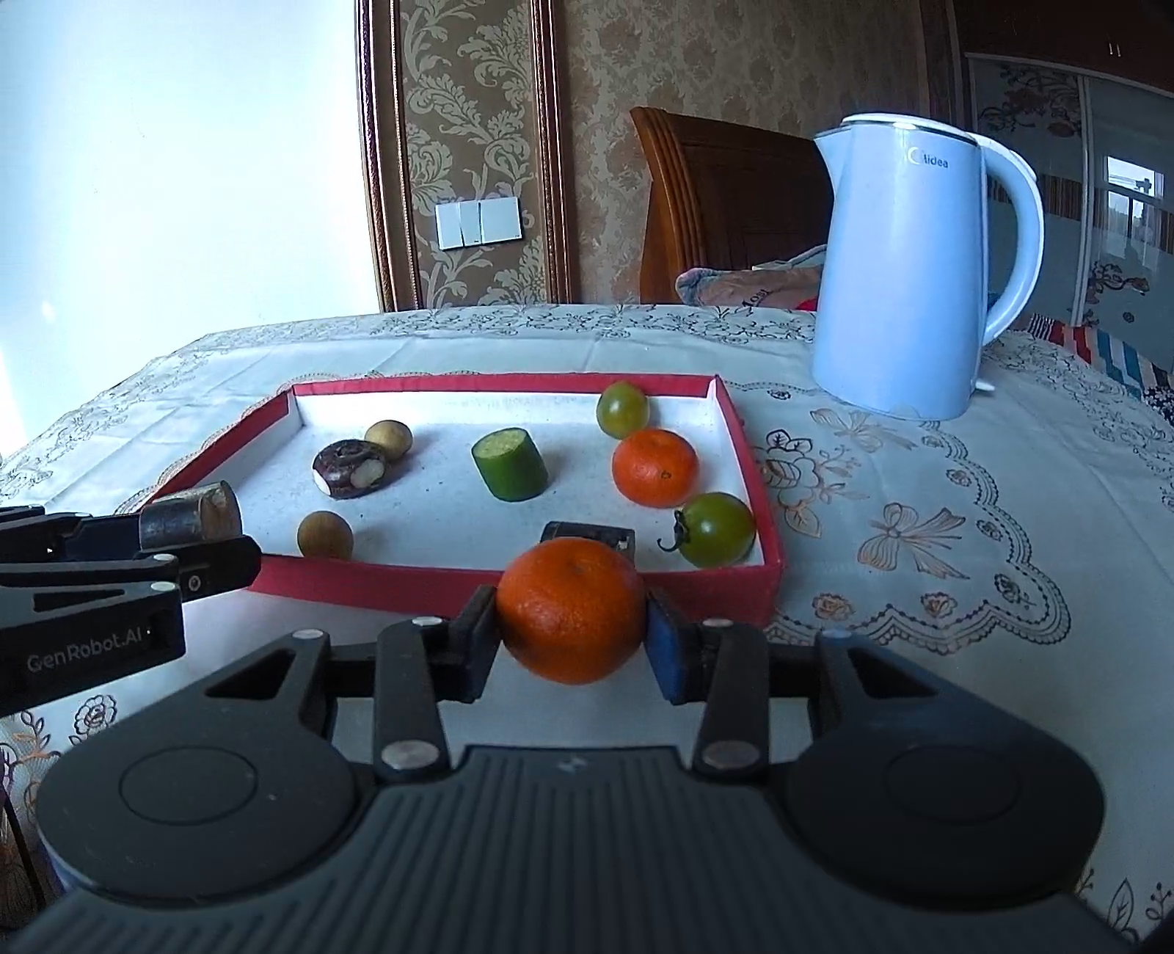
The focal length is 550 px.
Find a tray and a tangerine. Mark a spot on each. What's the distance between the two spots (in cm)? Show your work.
Tray: at (434, 534), depth ≈ 27.0 cm
Tangerine: at (569, 597), depth ≈ 12.1 cm
Offset across the image ≈ 6.9 cm
Depth offset = 27.0 - 12.1 = 14.9 cm
Distance = √(offset across the image² + depth offset²) = √(6.9² + 14.9²) = 16.4 cm
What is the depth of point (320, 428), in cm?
38.7
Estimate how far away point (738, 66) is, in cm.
122.0
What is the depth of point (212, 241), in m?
0.804
